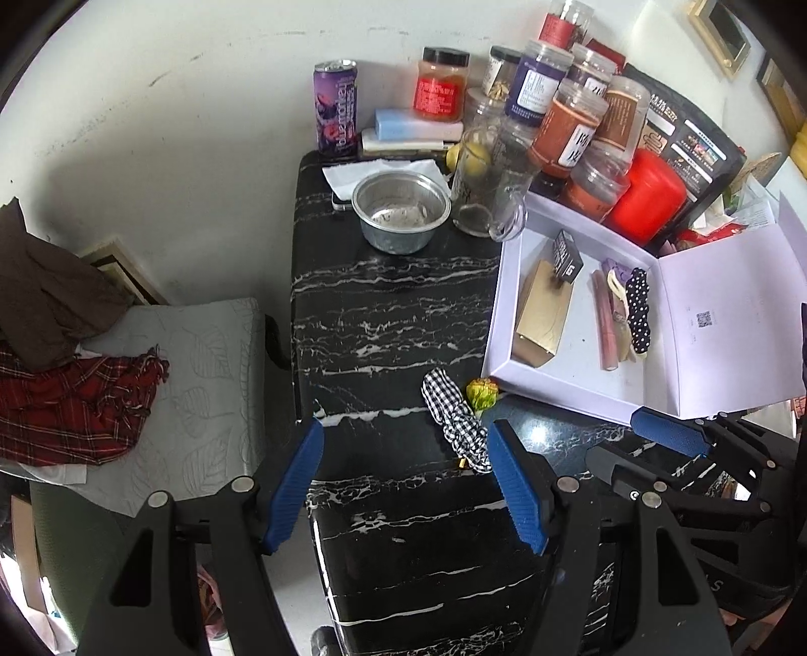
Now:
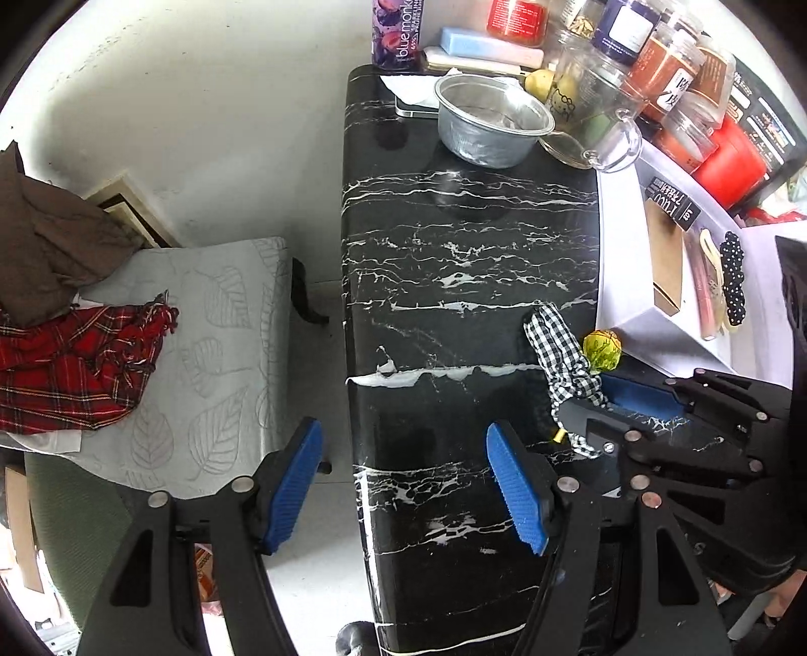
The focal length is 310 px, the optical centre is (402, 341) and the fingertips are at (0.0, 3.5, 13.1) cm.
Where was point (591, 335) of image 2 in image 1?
[470, 385]
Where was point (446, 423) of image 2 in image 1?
[361, 449]
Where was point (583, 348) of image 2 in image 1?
[465, 395]
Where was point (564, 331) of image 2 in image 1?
[442, 383]
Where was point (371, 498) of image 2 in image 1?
[314, 499]
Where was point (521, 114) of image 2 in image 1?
[429, 200]
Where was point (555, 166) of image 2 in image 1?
[464, 237]
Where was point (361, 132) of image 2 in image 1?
[305, 228]
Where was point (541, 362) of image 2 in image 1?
[429, 406]
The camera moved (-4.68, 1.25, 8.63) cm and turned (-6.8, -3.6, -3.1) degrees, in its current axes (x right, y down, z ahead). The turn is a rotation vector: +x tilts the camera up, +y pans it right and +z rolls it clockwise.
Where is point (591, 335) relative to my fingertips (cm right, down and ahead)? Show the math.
Match in image 1: (470, 385)
Lens distortion: too large to triangulate
Depth by eye ≈ 17.0 cm
Right of the camera ≈ 12.0 cm
Down from the camera ≈ -0.3 cm
Offset = (right, down, depth) − fingertips = (12.0, -0.3, 17.0) − (0.0, 3.5, 13.1) = (12.0, -3.8, 3.9) cm
Would the fingertips close on that exact spot? no
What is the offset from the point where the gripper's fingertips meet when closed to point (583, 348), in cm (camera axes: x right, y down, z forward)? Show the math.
Match in image 1: (465, 395)
Lens distortion: too large to triangulate
Depth by eye ≈ 17.6 cm
Right of the camera ≈ 11.7 cm
Down from the camera ≈ 0.5 cm
Offset = (right, down, depth) − fingertips = (11.7, 0.5, 17.6) − (0.0, 3.5, 13.1) = (11.7, -3.0, 4.5) cm
Would the fingertips close on that exact spot? no
